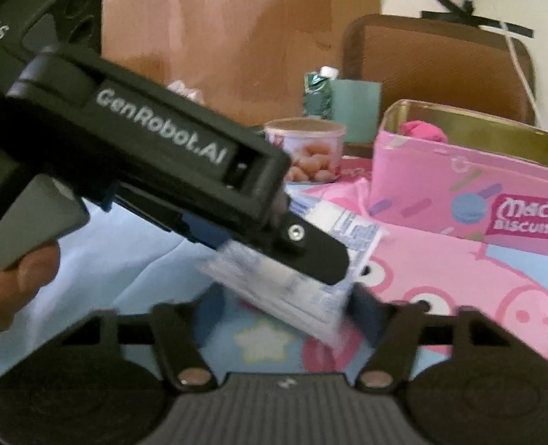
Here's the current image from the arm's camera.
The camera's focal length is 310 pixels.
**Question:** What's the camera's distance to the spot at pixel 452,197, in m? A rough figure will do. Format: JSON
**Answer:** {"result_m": 0.19}

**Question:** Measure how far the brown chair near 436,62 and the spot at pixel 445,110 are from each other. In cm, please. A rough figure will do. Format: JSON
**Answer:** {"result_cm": 9}

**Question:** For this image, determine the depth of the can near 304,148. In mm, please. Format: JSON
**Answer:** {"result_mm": 279}

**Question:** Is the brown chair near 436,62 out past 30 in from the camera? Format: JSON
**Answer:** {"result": false}

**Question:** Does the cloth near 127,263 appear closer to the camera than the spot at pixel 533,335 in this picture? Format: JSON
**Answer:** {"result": false}

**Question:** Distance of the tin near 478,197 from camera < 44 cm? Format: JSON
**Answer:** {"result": true}

